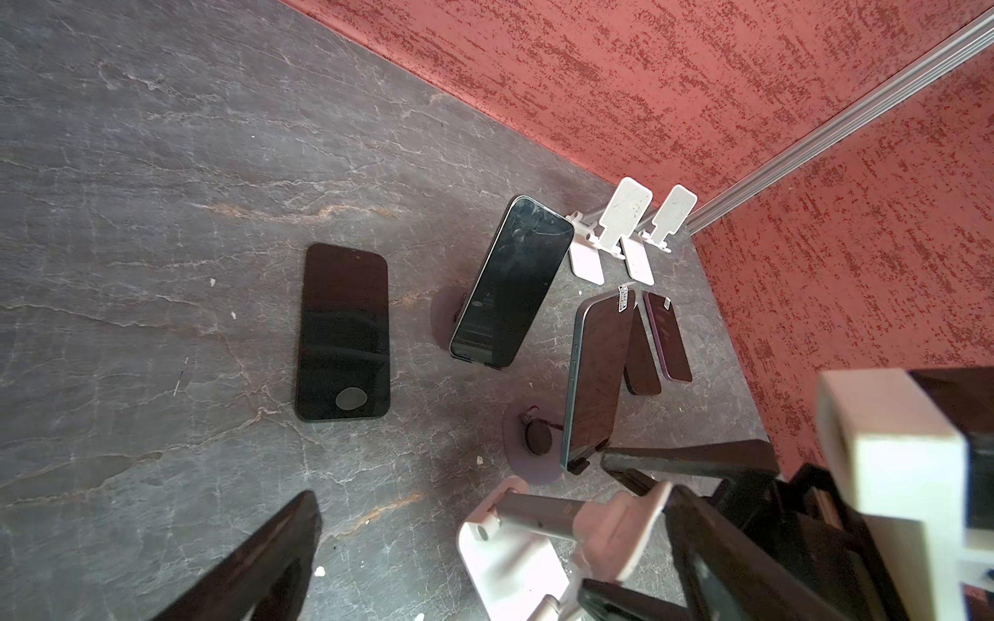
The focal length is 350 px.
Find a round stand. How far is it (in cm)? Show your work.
Position in the image: (450, 296)
Opposite edges: (434, 340), (453, 286)
Span in the image = √((453 - 434)² + (340 - 286)²) = 57 px
Real span ≈ 6.4 cm
Distance = focal length · real span / span in the image = 350 · 6.4 / 57 = 39.3 cm
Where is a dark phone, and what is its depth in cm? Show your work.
Position in the image: (660, 311)
Opposite edges: (655, 294), (679, 380)
Span in the image = √((679 - 655)² + (380 - 294)²) = 89 px
Real span ≈ 14.3 cm
Distance = focal length · real span / span in the image = 350 · 14.3 / 89 = 56.2 cm
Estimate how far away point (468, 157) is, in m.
0.504
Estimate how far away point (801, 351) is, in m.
0.695
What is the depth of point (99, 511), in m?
0.193
